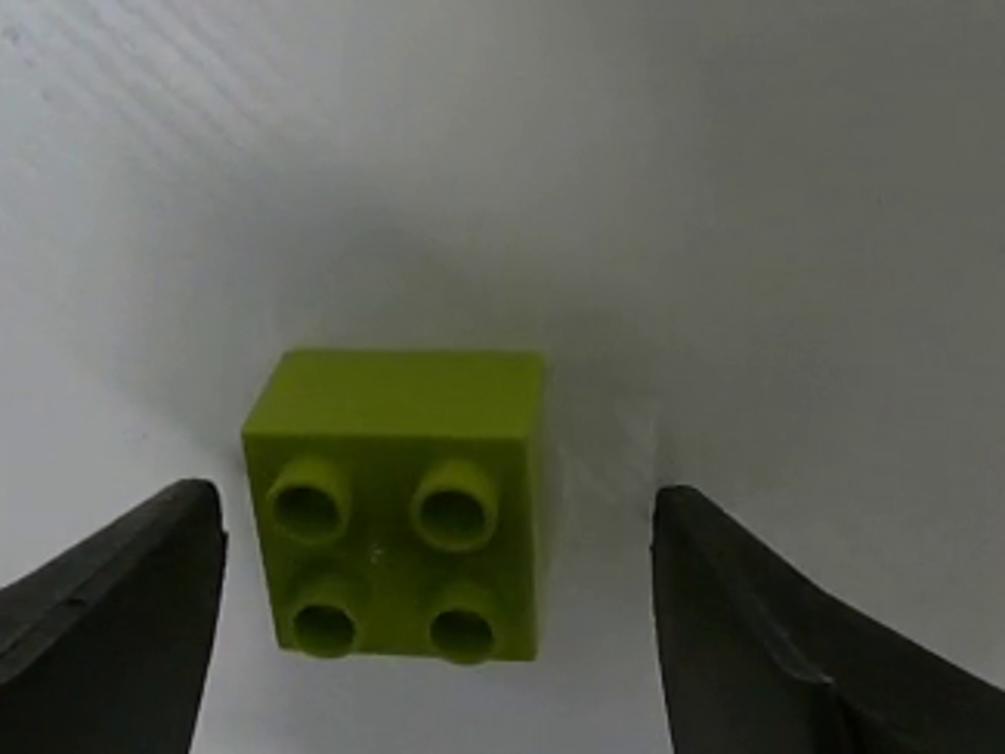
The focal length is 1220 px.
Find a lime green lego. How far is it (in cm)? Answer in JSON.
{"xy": [394, 465], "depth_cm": 12.9}
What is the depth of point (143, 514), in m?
0.130
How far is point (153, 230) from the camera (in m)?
0.142
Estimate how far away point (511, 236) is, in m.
0.136
